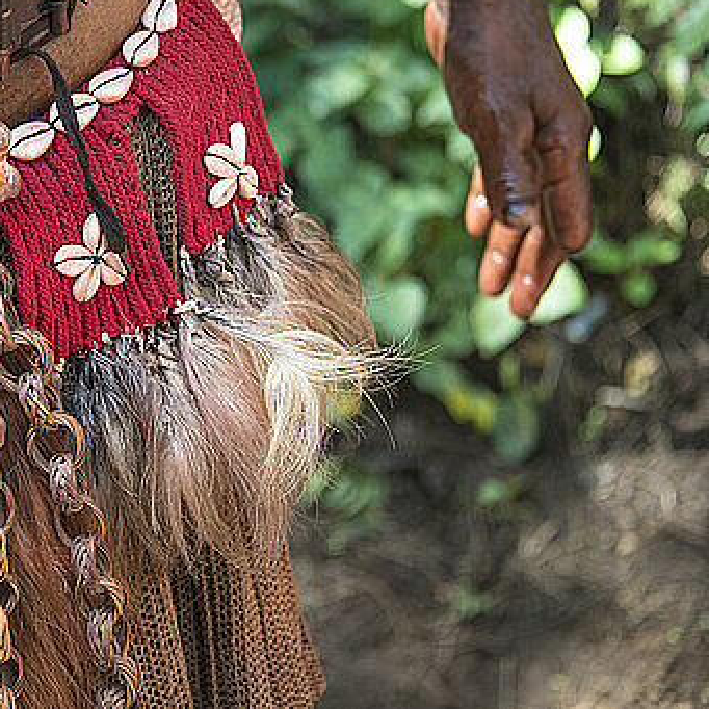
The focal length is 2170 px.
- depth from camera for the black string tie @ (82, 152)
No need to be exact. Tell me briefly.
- Looks like 106 centimetres.
